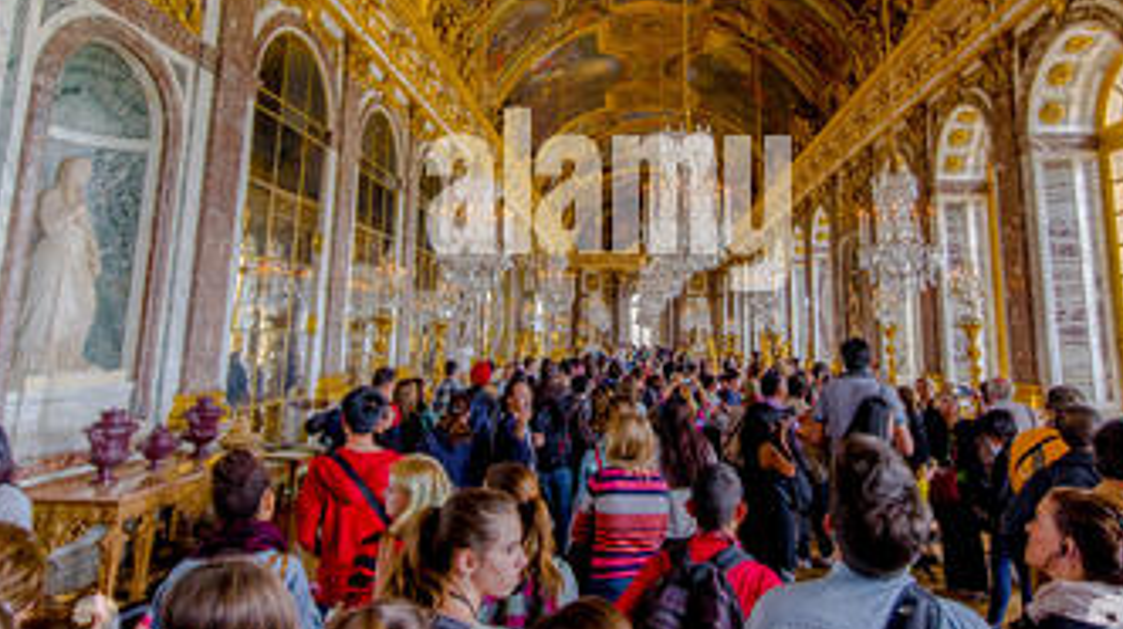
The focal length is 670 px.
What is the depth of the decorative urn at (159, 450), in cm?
455.1
